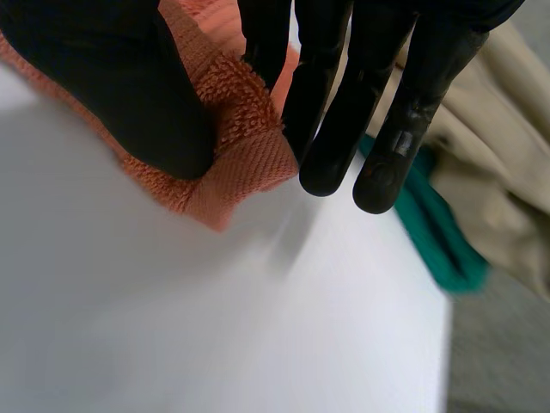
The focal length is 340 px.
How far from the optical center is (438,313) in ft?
0.809

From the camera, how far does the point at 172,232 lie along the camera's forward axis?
0.129m

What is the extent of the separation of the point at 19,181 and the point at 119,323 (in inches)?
2.07

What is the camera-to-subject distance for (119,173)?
4.75 inches

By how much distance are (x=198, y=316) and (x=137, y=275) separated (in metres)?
0.027

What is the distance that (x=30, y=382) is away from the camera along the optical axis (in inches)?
3.42

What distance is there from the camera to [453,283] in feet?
0.825

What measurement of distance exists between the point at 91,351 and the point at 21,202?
1.90 inches

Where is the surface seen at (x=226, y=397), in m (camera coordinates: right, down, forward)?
(-0.016, 0.069, 0.119)

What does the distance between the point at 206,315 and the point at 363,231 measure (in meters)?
0.127

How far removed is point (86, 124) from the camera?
0.118 metres

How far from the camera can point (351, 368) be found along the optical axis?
0.546 ft

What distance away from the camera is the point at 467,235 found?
8.78 inches

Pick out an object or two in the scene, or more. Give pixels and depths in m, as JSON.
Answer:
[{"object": "green cloth", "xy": [430, 237], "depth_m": 0.242}]

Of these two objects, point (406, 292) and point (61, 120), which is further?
point (406, 292)

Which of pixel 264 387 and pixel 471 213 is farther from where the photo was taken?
pixel 471 213

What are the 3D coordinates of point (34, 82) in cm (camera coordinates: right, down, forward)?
(-7.7, -4.0, 10.9)

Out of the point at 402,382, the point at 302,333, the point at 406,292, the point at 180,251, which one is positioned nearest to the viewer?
the point at 180,251
